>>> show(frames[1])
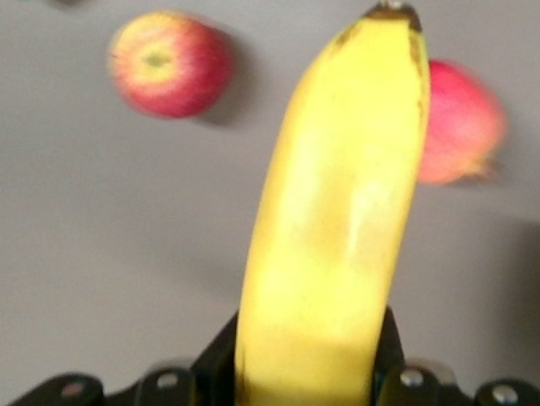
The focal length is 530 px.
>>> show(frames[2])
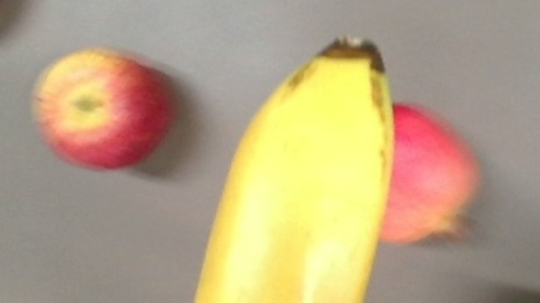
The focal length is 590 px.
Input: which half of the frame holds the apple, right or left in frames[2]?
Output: Left.
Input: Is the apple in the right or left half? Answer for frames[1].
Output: Left.
